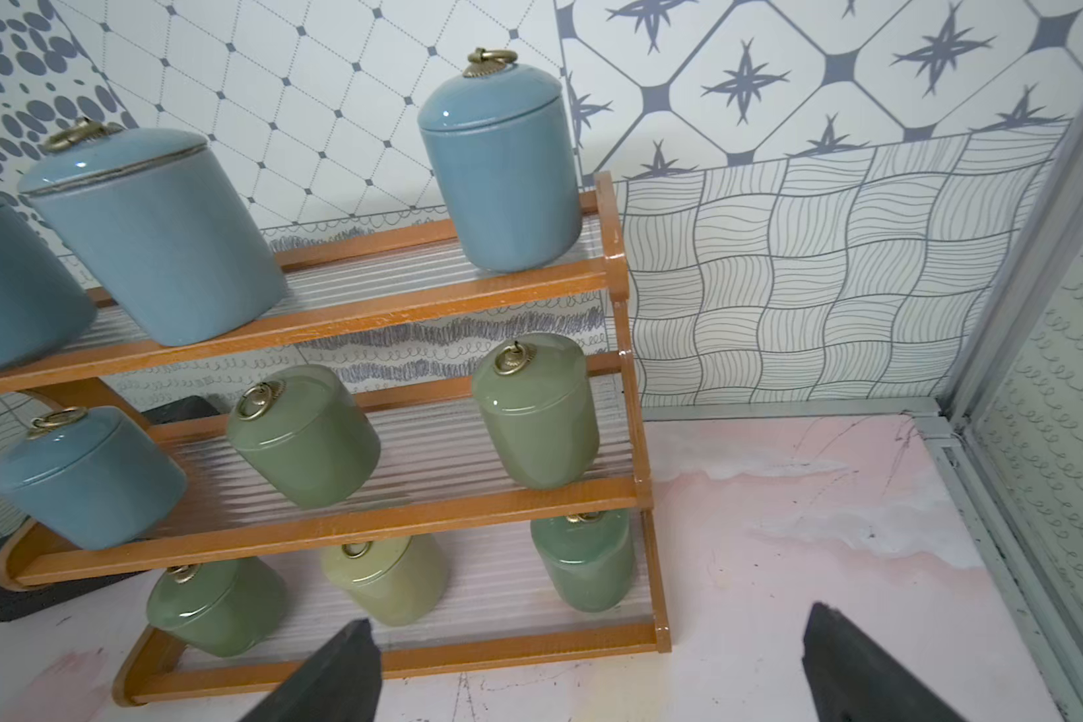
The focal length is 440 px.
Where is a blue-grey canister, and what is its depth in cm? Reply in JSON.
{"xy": [134, 193], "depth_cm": 21.1}
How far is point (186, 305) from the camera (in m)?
0.240
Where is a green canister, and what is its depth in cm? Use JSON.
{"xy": [297, 427], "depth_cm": 29.1}
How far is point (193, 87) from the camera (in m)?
0.389
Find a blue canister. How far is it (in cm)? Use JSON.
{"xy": [491, 119], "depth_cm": 19.9}
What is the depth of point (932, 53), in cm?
32.1
